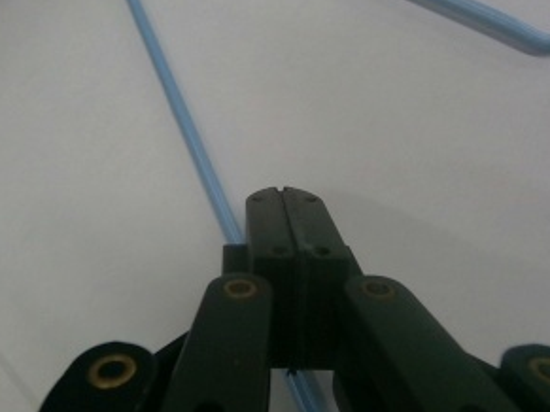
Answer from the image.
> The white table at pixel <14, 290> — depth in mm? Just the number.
124
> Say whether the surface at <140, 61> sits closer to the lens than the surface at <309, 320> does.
Nope.
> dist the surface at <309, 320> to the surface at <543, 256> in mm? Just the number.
64
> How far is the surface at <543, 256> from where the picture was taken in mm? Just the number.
102
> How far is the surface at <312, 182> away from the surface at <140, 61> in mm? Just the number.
80
